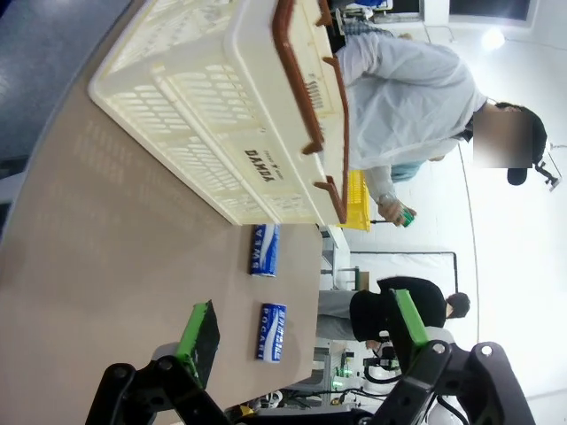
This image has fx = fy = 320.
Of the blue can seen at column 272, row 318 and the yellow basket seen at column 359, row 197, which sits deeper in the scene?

the yellow basket

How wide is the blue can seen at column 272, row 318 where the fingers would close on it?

about 5.2 cm

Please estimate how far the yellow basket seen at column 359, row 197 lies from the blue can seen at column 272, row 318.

about 94.6 cm

